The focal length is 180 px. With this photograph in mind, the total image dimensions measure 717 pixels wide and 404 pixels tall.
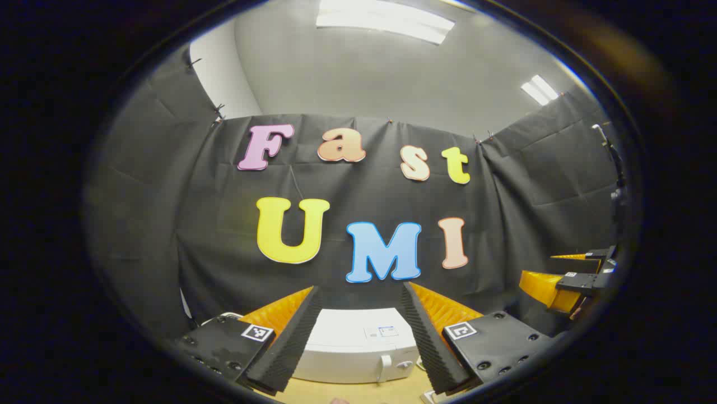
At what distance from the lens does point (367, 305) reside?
713 mm

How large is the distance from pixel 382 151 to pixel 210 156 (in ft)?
3.43

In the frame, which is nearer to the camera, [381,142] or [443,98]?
[381,142]

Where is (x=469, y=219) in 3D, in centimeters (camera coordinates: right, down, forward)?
(65.9, 9.2, 93.2)

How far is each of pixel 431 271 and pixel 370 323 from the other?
480 mm

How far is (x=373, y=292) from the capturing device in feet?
2.43

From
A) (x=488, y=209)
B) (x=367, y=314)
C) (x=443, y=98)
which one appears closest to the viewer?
(x=367, y=314)

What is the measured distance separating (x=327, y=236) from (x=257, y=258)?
0.35m

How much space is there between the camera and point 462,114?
1899mm

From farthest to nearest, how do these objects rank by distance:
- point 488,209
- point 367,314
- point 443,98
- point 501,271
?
point 443,98 > point 488,209 > point 501,271 > point 367,314

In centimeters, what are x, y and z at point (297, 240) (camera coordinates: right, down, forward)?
(-27.9, 17.7, 75.4)

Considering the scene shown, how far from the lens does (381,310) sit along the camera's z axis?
592mm

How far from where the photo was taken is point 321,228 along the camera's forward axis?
2.601ft

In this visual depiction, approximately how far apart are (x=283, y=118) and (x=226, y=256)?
0.95 metres

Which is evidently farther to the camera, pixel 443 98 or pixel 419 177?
pixel 443 98

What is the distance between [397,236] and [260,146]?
3.040 feet

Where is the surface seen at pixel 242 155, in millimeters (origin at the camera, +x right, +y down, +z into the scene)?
(-661, -323, 816)

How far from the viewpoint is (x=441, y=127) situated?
2.21 m

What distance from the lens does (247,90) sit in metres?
1.53

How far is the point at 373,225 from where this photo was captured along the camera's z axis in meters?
0.84

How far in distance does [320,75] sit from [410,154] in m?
1.76

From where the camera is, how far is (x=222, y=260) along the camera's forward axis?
0.62 meters

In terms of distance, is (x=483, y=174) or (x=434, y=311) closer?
(x=434, y=311)
